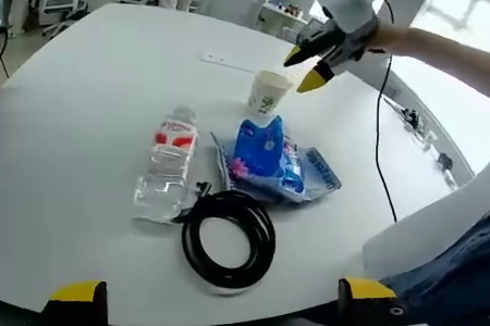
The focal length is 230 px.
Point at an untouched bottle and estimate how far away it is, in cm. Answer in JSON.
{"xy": [163, 187], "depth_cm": 24.3}
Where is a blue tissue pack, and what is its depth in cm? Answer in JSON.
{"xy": [262, 165], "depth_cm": 31.2}
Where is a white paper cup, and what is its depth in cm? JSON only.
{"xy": [270, 86], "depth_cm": 37.7}
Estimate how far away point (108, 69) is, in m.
0.39
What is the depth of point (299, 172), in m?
0.35
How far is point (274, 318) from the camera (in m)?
0.22
